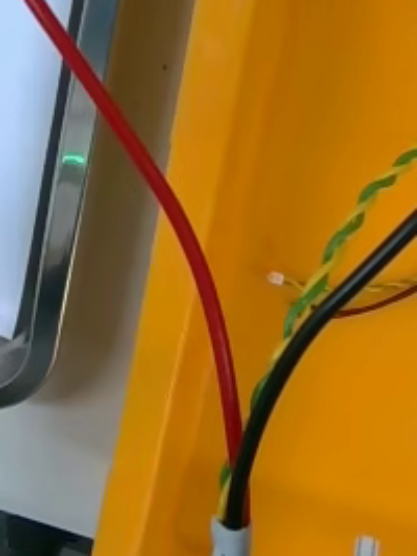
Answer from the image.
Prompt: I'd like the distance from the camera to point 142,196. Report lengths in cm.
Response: 32.0 cm.

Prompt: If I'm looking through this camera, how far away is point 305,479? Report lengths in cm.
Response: 35.0 cm.

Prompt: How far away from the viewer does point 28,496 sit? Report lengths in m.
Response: 0.389 m.

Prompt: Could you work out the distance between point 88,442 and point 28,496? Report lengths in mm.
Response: 45 mm.

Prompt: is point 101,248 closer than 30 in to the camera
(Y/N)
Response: Y.

